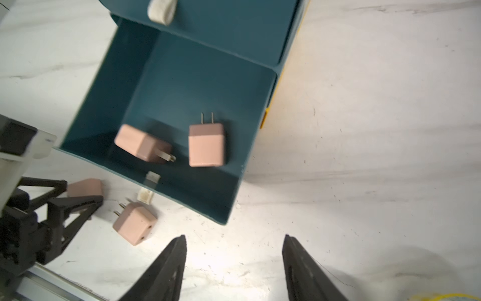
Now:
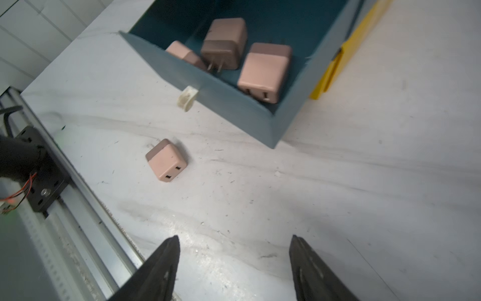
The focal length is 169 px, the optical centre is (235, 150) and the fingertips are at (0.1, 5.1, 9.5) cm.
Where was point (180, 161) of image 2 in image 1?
[150, 222]
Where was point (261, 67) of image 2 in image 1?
[204, 148]
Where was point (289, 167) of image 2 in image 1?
[246, 197]
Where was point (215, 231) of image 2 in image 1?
[198, 270]
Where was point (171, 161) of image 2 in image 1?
[142, 225]
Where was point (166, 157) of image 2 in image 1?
[135, 222]
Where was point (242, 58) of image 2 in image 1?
[184, 136]
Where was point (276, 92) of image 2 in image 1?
[221, 167]
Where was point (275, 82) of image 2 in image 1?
[219, 158]
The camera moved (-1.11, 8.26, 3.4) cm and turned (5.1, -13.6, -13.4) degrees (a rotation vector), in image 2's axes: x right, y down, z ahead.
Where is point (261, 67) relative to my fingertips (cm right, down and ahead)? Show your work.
Match in image 1: (204, 148)
Lens distortion: small
Corrected for the turn = (204, 148) rotated by (-5.1, 13.6, 13.4) degrees = (244, 161)
Disparity in y = 161 - 67 = 94 px
Pixels from centre = 161 - 150 = 11 px
Depth = (focal length * move down - pixels from centre * move ahead) / disparity = (169 * 8.26 - 11 * 3.4) / 94 = (1395.94 - 37.4) / 94 = 1358.54 / 94 = 14.5 cm
Right of the camera ≈ 2.3 cm
Down from the camera ≈ -6.7 cm
Offset = (right, down, depth) - fingertips = (2.3, -6.7, 14.5) - (0.1, 5.1, 9.5) = (2.2, -11.8, 5.0) cm
If I closed now, would that point be between the fingertips? no
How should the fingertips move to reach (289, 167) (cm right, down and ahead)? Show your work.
Match in image 1: (246, 197)
Lens distortion: small
Corrected for the turn = (246, 197) rotated by (-5.1, 13.6, 13.4) degrees = (274, 222)
Disparity in y = 222 - 167 = 55 px
Pixels from centre = 222 - 150 = 72 px
Depth = (focal length * move down - pixels from centre * move ahead) / disparity = (169 * 8.26 - 72 * 3.4) / 55 = (1395.94 - 244.8) / 55 = 1151.14 / 55 = 20.9 cm
Right of the camera ≈ 6.7 cm
Down from the camera ≈ 1.9 cm
Offset = (right, down, depth) - fingertips = (6.7, 1.9, 20.9) - (0.1, 5.1, 9.5) = (6.6, -3.2, 11.4) cm
If I closed now, would that point be between the fingertips? no
